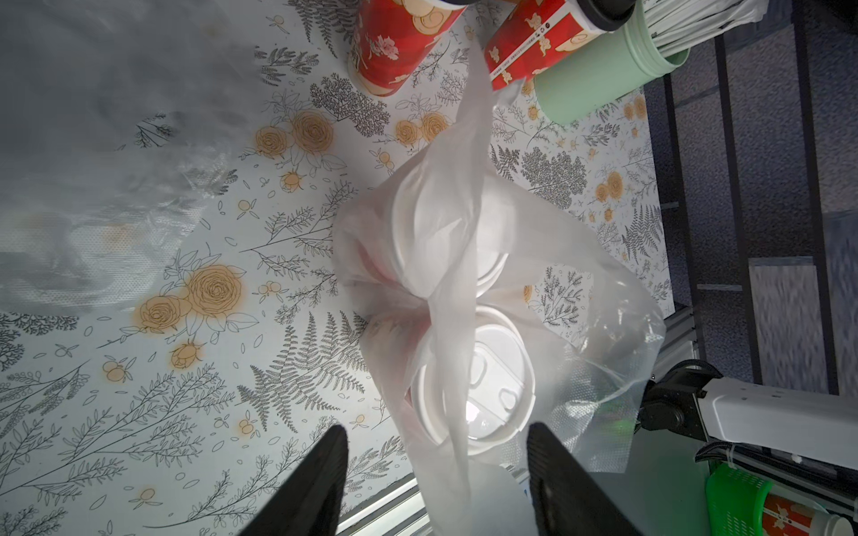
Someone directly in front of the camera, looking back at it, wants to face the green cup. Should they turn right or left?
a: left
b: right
a
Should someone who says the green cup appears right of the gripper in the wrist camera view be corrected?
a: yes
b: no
b
